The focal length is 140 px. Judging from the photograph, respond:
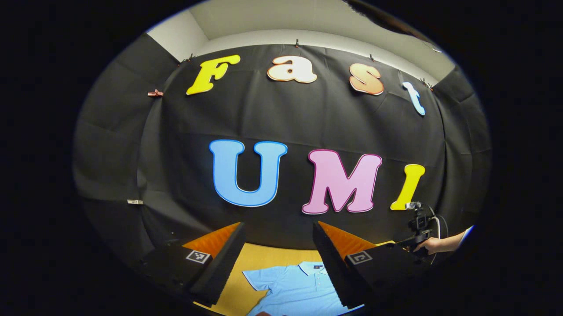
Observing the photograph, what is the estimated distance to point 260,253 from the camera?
58.0 centimetres

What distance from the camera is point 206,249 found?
2.92 inches

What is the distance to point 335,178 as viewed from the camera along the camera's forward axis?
511 mm

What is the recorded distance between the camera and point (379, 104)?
0.493 meters

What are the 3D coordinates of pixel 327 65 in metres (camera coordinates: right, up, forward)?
(0.235, 0.549, 0.530)

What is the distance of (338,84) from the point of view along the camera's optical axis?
1.707 ft

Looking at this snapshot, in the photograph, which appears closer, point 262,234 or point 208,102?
point 208,102

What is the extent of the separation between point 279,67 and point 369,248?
741 millimetres

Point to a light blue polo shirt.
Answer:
(293,290)

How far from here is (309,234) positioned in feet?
1.894

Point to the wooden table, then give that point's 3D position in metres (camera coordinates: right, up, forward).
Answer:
(259, 259), at (-0.105, -0.551, 0.521)

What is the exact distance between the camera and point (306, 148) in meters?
0.511

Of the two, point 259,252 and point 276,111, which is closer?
point 276,111

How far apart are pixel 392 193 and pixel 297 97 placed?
675mm

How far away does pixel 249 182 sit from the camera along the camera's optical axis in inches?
20.83

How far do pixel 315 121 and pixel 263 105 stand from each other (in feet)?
0.720

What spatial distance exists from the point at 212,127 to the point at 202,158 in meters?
0.156

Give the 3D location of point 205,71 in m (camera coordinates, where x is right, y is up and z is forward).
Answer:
(-0.413, 0.548, 0.531)

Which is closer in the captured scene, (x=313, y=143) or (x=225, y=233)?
(x=225, y=233)
